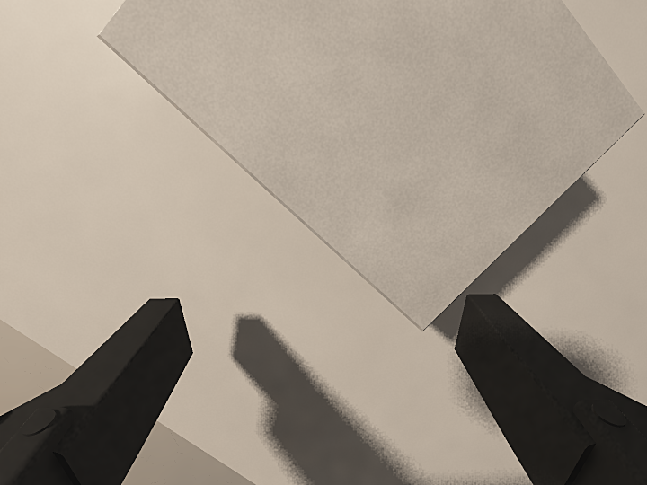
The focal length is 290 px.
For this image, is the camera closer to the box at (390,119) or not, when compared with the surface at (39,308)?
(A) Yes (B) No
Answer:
(A)
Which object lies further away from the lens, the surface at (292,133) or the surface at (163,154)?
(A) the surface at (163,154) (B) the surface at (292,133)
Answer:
(A)
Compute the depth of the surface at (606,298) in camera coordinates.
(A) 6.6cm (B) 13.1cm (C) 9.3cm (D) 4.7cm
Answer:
(B)
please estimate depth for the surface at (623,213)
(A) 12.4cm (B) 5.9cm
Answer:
(A)
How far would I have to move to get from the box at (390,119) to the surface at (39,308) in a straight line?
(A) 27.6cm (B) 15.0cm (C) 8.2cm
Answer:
(B)
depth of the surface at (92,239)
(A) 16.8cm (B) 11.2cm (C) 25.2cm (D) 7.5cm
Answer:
(B)
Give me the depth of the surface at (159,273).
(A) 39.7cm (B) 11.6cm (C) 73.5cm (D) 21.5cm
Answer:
(B)
